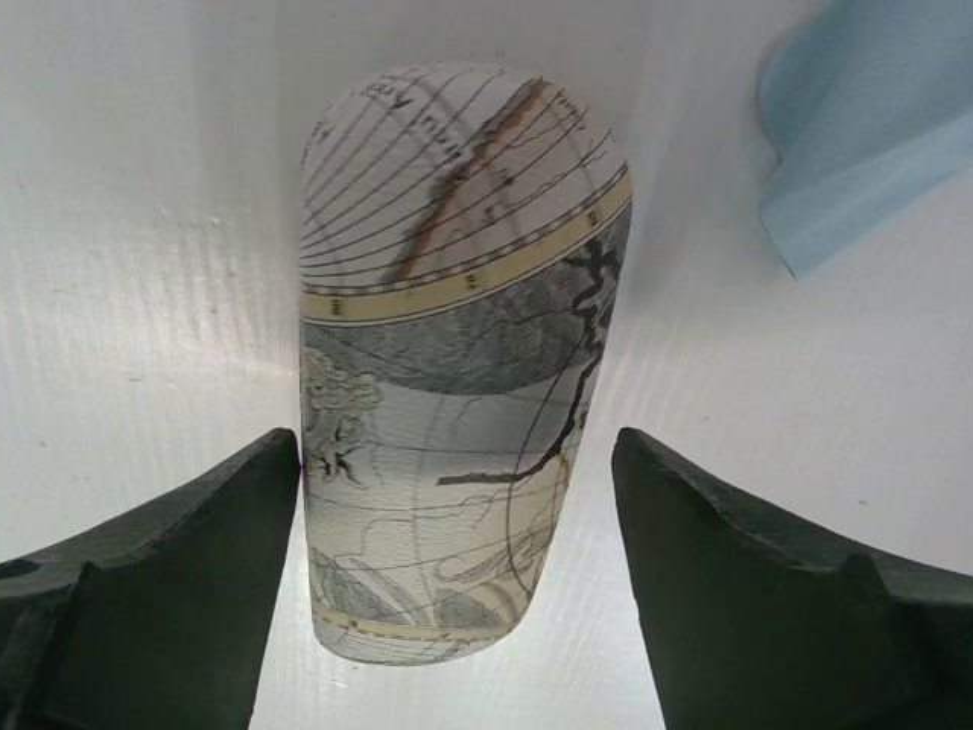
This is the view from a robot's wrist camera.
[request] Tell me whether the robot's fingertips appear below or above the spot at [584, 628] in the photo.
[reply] above
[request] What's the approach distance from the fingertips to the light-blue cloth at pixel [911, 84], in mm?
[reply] 33
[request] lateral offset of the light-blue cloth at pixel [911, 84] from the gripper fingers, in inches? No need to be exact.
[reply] right: 3
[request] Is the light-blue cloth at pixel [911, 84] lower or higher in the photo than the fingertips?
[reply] higher
